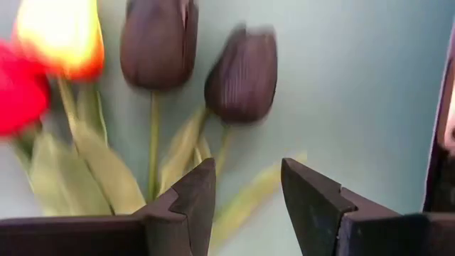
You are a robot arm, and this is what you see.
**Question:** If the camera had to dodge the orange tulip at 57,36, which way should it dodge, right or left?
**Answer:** Right

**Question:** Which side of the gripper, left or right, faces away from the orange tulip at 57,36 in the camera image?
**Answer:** Right

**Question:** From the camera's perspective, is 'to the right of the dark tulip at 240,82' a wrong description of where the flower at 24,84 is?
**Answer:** Yes

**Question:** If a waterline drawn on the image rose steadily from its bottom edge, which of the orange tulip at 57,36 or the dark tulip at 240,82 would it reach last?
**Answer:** The orange tulip

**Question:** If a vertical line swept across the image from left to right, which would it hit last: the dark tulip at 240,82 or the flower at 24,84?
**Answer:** The dark tulip

